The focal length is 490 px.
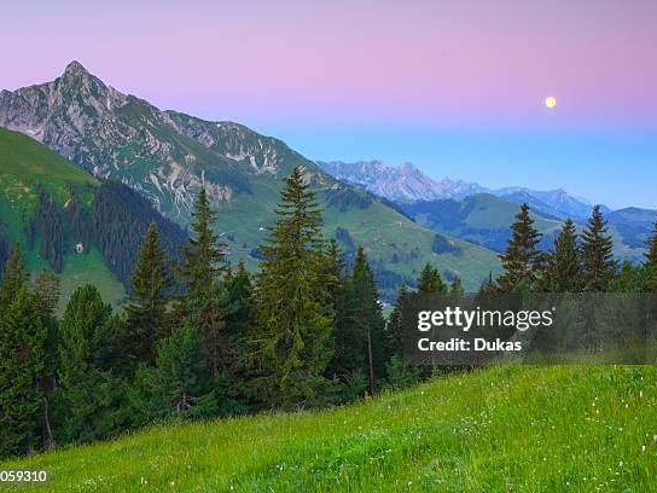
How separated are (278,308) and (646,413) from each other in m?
32.0

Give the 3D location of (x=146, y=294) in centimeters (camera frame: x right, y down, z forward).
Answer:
(-1818, 479, 4935)

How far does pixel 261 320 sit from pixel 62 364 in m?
22.1

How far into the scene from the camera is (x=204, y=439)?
1561 cm

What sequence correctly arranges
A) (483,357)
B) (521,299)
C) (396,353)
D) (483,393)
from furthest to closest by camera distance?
(396,353), (521,299), (483,357), (483,393)

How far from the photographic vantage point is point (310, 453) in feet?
30.9

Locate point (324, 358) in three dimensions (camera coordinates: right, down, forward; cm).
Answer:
(-33, 886, 3882)

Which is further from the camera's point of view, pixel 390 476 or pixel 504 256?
pixel 504 256

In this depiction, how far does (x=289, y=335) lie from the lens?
1465 inches

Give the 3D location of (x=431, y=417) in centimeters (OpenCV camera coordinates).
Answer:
(230, 381, 1087)

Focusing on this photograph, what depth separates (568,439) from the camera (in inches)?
286

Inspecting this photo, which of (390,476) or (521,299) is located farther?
(521,299)

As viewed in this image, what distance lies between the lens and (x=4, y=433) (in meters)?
45.5

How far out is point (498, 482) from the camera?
628 centimetres

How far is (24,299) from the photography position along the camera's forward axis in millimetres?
48648

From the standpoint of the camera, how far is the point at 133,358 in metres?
51.6

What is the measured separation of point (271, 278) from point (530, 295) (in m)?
21.7

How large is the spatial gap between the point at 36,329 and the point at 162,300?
12.1 meters

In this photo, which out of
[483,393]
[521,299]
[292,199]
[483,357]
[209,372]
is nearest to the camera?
[483,393]

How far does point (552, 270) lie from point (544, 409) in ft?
196

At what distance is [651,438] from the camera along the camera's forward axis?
659cm

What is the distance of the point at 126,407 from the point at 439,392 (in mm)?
39780

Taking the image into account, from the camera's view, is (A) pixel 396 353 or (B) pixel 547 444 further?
(A) pixel 396 353
